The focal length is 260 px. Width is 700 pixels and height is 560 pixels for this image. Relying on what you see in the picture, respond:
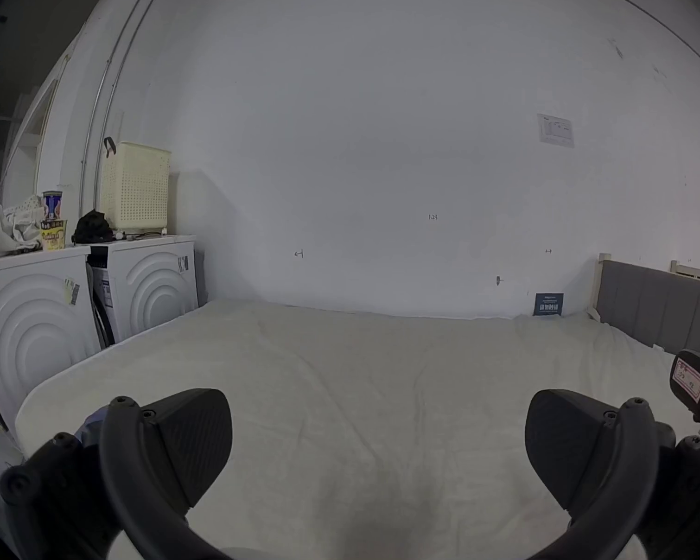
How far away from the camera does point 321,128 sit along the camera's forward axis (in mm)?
1177

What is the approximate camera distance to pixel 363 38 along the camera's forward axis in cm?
103.0

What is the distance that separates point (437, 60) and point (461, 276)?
112.3cm

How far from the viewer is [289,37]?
1.105 m

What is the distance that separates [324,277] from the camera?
4.274ft

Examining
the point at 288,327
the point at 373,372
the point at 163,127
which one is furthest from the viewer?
the point at 163,127

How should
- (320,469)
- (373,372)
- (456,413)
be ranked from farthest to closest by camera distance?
(373,372), (456,413), (320,469)

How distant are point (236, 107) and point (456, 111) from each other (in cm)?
122.5

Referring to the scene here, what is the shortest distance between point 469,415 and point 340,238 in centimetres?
95.9

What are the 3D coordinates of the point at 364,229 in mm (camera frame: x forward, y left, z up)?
(1221, -65, 238)

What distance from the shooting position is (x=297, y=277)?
4.378 feet

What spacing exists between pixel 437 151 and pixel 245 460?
130.0 cm

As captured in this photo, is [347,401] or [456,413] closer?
[456,413]

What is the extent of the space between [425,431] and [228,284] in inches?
52.06

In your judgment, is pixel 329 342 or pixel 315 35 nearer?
pixel 329 342

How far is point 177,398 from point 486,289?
1.291 m

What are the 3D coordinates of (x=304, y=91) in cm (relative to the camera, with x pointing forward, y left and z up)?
(115.5, 26.3, 98.8)

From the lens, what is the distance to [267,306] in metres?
1.225

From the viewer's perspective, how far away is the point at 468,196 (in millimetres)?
1095

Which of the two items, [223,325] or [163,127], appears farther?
[163,127]

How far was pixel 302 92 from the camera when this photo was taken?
45.61 inches

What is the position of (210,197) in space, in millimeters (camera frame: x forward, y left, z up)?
(1375, 831, 466)

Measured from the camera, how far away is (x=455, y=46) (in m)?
0.939
